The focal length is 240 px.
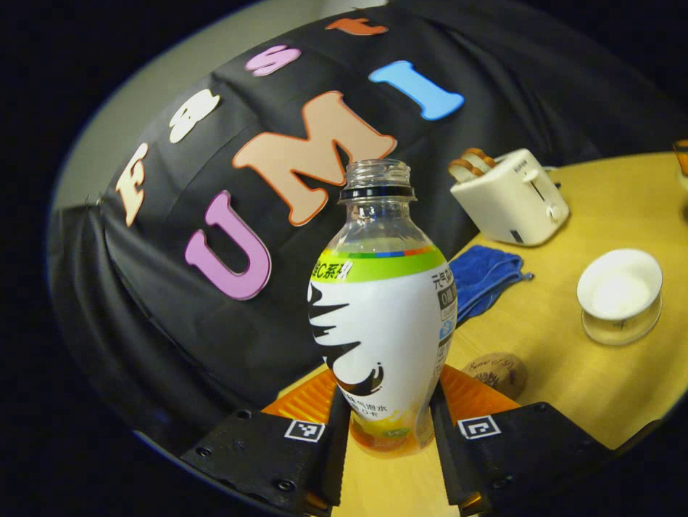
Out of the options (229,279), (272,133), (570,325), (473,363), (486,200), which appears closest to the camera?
(570,325)

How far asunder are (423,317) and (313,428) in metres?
0.063

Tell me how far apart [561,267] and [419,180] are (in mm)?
425

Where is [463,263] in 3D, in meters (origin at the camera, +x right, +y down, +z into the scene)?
(0.212, 0.009, 0.374)

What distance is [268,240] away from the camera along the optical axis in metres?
0.613

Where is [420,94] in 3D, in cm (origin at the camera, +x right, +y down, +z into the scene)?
(18.7, -54.2, 48.6)

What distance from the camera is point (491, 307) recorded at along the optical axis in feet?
0.896

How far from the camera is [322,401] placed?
0.294 ft

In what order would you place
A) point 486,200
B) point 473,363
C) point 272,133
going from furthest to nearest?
point 272,133, point 486,200, point 473,363

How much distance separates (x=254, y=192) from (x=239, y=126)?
27.2 cm

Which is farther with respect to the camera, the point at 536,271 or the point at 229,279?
the point at 229,279

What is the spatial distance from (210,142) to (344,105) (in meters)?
0.457

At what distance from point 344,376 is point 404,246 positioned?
0.204 ft

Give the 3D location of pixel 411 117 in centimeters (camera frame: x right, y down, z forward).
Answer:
(16.4, -44.4, 51.3)

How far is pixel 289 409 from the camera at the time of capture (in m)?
0.081

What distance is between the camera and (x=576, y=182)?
12.67 inches

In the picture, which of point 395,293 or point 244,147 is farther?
point 244,147

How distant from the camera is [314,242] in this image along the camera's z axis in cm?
60.2

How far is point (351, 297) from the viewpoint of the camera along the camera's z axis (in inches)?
2.84

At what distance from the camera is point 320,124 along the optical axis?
20.86 inches

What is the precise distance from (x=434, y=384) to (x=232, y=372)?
791 millimetres

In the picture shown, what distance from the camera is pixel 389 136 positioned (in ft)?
1.729

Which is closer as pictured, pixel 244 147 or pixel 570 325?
pixel 570 325
